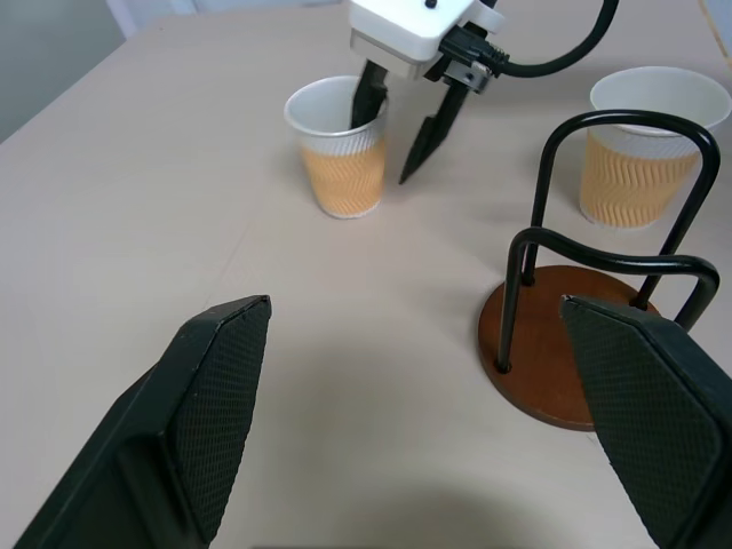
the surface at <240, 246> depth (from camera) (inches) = 14.4
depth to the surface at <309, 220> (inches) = 14.6
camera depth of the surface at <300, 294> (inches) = 12.7
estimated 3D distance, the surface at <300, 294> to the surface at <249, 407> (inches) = 9.3
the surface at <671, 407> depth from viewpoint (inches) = 2.6
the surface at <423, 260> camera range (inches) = 12.7
